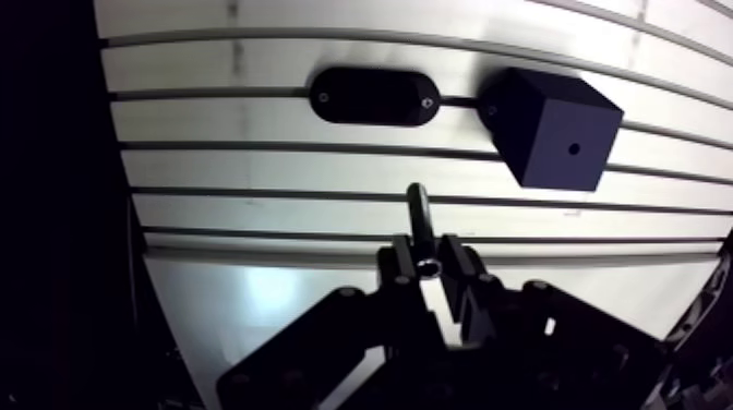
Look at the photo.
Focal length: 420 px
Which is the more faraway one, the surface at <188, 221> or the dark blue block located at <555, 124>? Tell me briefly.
The surface at <188, 221>.
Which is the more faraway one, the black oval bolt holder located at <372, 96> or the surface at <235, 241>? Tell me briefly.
The surface at <235, 241>.
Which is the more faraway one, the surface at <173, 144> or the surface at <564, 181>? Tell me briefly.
The surface at <173, 144>.
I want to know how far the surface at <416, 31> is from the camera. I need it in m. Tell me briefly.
Around 0.297 m.
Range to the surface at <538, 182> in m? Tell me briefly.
I'd estimate 0.298 m.
